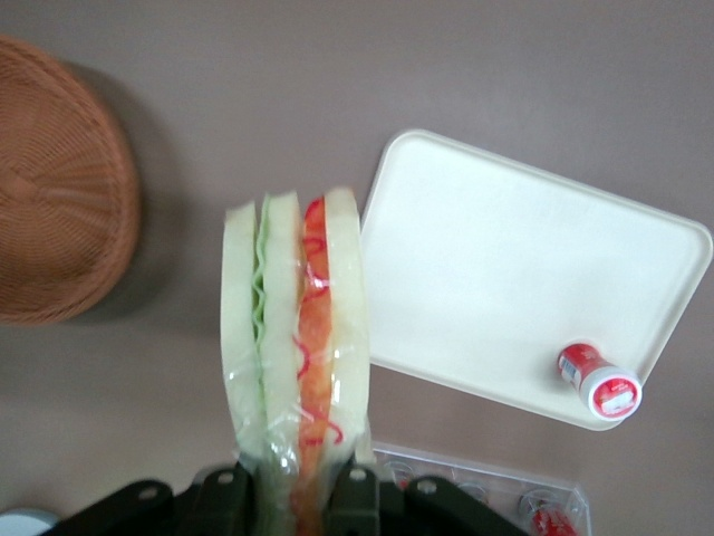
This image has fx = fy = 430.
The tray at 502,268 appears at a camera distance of 49cm.
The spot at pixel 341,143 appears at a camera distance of 47cm.
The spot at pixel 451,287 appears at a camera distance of 50cm.
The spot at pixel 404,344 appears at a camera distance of 52cm.
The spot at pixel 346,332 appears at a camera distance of 13cm.
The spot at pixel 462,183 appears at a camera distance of 47cm.
